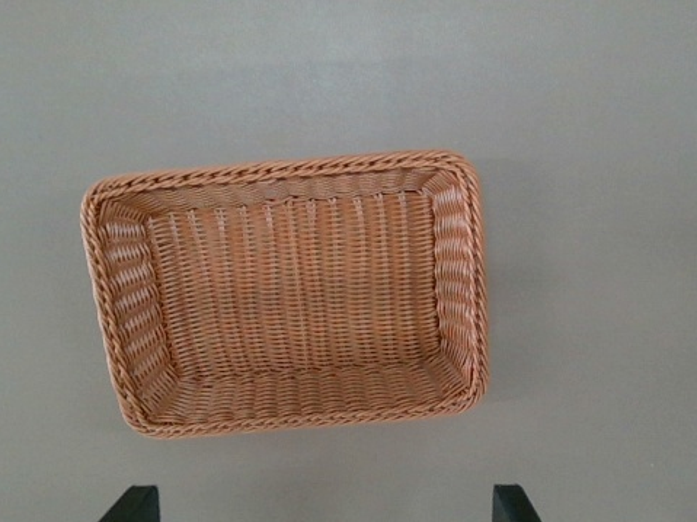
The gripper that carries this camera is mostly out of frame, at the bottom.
From the hand camera's perspective, the brown basket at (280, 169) is offset from the gripper centerline by 131 mm up.
Depth-wise, along the approach, the brown basket lies in front of the fingers by 325 mm.
To bring the tool in line with the brown basket, nudge it left.
